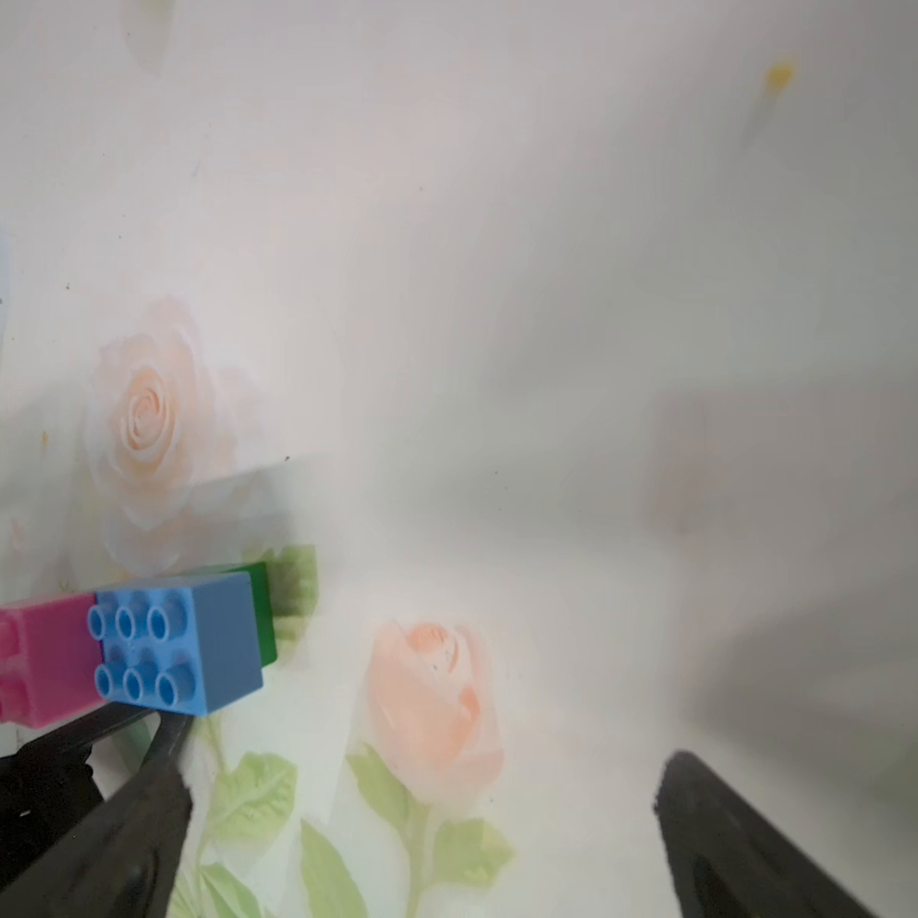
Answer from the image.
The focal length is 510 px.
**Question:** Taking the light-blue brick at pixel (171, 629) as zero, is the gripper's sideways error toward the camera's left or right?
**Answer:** right

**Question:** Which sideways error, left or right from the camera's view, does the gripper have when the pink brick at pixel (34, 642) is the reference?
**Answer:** right

